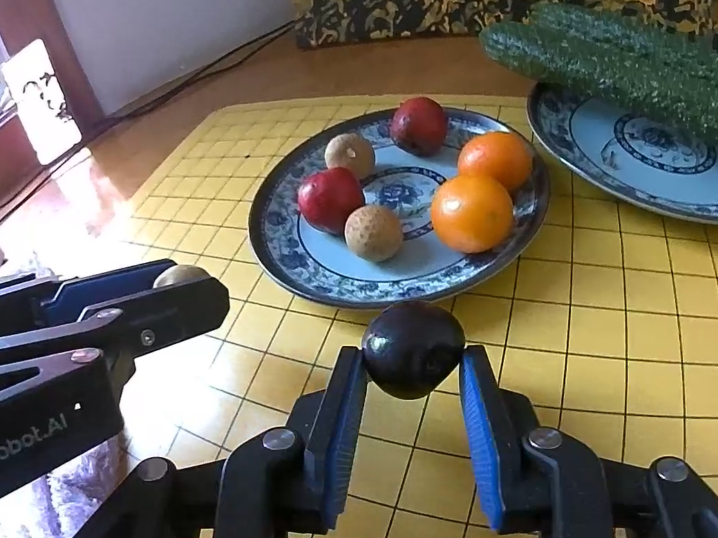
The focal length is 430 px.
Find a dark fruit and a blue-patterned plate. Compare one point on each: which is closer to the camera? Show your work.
Dark fruit: pixel (412, 344), depth ≈ 11.1 cm
Blue-patterned plate: pixel (308, 260), depth ≈ 19.0 cm
Comparison: 11.1 < 19.0
Answer: dark fruit
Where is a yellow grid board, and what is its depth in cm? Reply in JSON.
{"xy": [638, 329], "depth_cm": 14.8}
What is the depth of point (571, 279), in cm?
16.9
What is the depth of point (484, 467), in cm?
7.7
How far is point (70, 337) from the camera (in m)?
0.075
